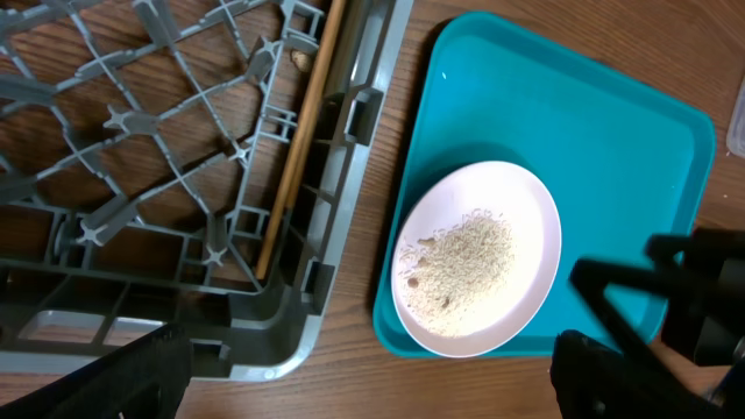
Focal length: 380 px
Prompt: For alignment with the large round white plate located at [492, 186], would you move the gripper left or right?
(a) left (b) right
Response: b

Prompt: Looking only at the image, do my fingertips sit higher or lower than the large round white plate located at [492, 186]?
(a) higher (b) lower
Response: b

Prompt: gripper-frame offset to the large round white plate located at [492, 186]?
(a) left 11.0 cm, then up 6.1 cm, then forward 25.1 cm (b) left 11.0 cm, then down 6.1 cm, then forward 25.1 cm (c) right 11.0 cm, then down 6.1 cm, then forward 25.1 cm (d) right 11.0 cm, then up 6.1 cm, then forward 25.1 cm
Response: c

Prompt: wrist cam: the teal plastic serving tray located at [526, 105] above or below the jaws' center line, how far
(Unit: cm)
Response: up 0.5 cm

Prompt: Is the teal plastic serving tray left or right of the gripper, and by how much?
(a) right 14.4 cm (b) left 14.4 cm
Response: a

